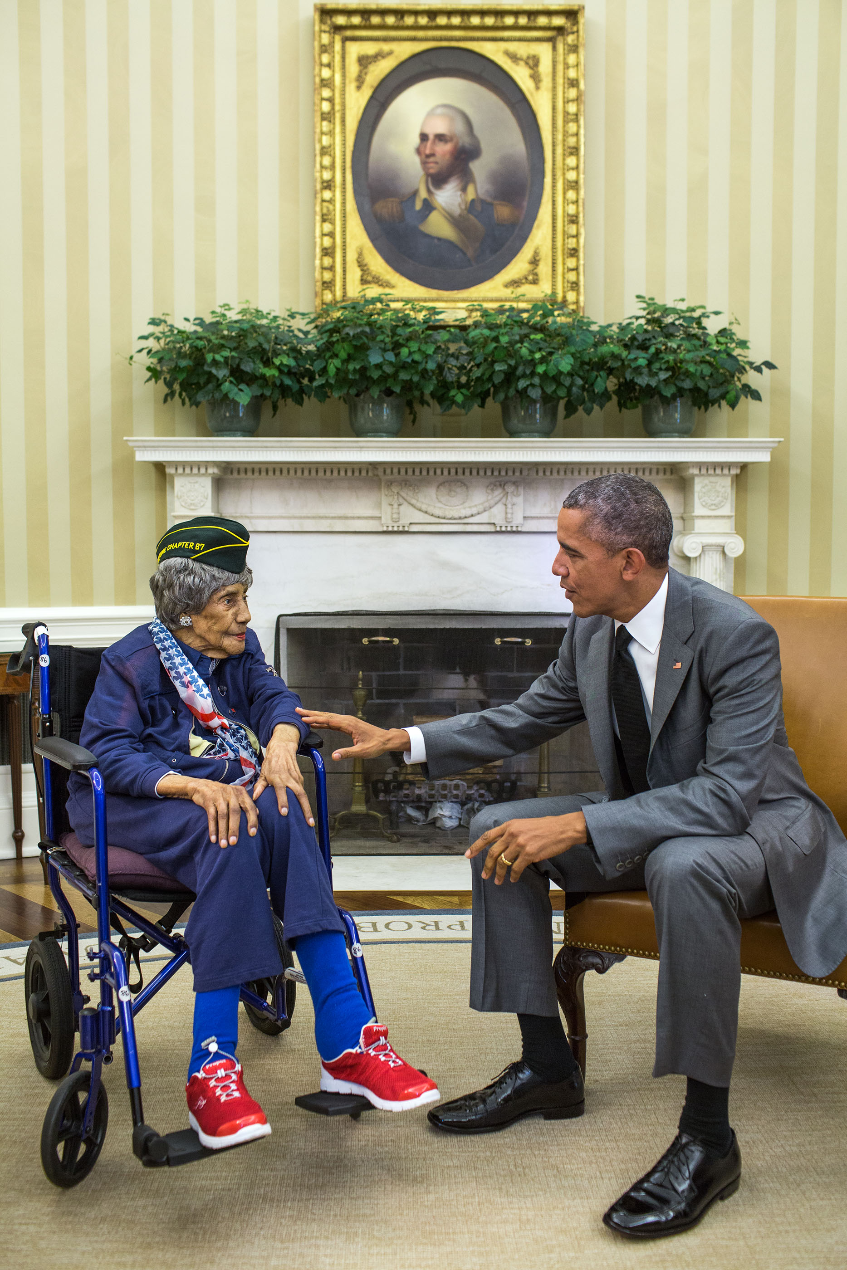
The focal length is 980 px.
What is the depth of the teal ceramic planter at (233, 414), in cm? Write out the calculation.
Opposite edges: (205, 416), (260, 416)
True size ≈ 19.8 cm
Size in the image = 260 − 205 = 55 px
Distance from the camera = focal length × true size ÷ size in the image = 980 × 19.8 ÷ 55 = 352.8 cm
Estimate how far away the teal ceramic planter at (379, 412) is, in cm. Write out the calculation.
Opposite edges: (348, 415), (404, 415)
True size ≈ 20.0 cm
Size in the image = 404 − 348 = 56 px
Distance from the camera = focal length × true size ÷ size in the image = 980 × 20.0 ÷ 56 = 350.0 cm
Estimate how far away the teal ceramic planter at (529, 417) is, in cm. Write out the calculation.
Opposite edges: (502, 417), (557, 417)
True size ≈ 20.0 cm
Size in the image = 557 − 502 = 55 px
Distance from the camera = focal length × true size ÷ size in the image = 980 × 20.0 ÷ 55 = 356.4 cm
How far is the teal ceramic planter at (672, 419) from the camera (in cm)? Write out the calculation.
Opposite edges: (642, 416), (696, 416)
True size ≈ 19.9 cm
Size in the image = 696 − 642 = 54 px
Distance from the camera = focal length × true size ÷ size in the image = 980 × 19.9 ÷ 54 = 361.1 cm
